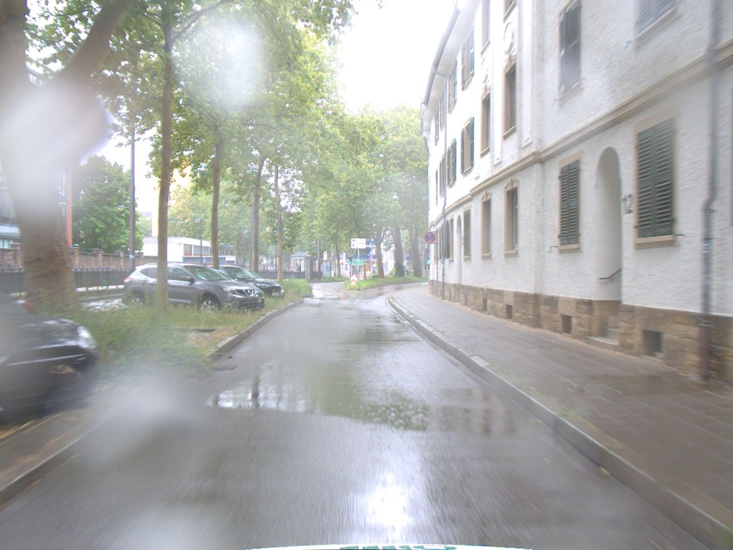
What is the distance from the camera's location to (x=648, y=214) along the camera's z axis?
11.1 meters

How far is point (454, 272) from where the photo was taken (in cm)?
3018

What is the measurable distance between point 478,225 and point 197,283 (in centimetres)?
904

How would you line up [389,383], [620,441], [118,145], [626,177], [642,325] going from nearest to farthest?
[620,441] < [389,383] < [642,325] < [626,177] < [118,145]

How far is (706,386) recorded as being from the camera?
29.3 ft

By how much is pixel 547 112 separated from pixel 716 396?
31.6 ft

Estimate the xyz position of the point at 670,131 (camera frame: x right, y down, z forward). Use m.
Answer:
(4.23, -1.91, 10.33)

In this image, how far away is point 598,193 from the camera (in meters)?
13.3

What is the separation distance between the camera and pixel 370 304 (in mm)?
68800

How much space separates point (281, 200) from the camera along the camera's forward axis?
1848 inches

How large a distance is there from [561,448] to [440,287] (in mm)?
29087

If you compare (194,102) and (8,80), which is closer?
(8,80)

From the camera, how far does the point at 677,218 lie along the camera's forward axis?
33.2 feet

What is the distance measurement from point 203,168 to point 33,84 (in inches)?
766

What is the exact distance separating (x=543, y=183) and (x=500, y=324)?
353cm

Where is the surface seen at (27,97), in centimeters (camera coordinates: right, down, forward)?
(-516, -257, 1118)

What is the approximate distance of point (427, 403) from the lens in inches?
356

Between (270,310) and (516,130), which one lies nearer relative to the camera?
(516,130)

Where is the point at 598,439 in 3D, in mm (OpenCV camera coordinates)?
(2005, 1351, 6423)

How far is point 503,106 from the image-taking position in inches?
790

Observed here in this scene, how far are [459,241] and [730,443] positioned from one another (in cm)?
2303

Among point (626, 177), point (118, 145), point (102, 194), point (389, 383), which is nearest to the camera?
point (389, 383)

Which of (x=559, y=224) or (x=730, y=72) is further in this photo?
(x=559, y=224)
